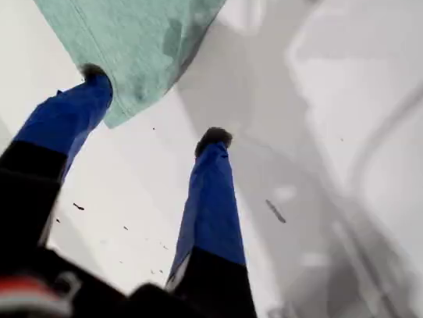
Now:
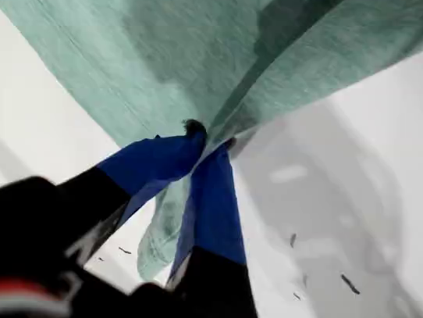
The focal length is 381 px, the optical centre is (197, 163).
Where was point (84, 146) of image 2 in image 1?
[49, 91]
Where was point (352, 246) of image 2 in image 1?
[271, 161]
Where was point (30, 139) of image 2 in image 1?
[8, 92]
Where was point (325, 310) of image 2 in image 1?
[261, 251]
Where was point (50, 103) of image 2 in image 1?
[22, 49]
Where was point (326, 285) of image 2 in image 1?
[257, 217]
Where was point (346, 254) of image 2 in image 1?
[268, 172]
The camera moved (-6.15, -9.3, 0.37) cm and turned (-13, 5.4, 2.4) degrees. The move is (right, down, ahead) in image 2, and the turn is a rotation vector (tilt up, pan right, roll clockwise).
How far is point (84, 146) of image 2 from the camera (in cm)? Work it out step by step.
Same point in image 1: (49, 91)
Lens distortion: small
Without the rotation = (49, 91) rotated by (13, -5.4, -2.4) degrees = (-12, -2)
Shift in y = -2 - 146 = -148 px
Pixels from centre = -2 - 163 = -165 px
Depth = (focal length * move down - pixels from centre * move ahead) / shift = (381 * (-9.3) - (-165) * 0.37) / (-148) = (-3543.3 - (-61.05)) / (-148) = -3482.25 / (-148) = 23.5 cm
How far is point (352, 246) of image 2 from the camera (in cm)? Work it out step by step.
Same point in image 1: (271, 161)
Lens distortion: small
Without the rotation = (271, 161) rotated by (13, -5.4, -2.4) degrees = (234, 71)
Shift in y = 71 - 246 = -175 px
Pixels from centre = 71 - 163 = -92 px
Depth = (focal length * move down - pixels from centre * move ahead) / shift = (381 * (-9.3) - (-92) * 0.37) / (-175) = (-3543.3 - (-34.04)) / (-175) = -3509.26 / (-175) = 20.1 cm
